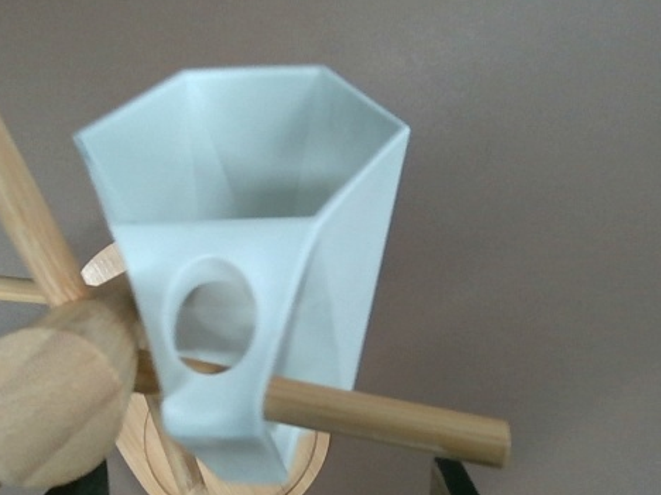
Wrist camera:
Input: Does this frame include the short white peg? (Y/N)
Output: N.
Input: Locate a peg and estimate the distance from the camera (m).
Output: <391, 422>, 0.107 m
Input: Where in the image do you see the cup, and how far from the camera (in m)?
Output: <259, 208>, 0.180 m
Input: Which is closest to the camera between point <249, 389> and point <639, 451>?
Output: Pretty sure it's point <249, 389>.
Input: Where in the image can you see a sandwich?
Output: I don't see the sandwich anywhere in the frame.
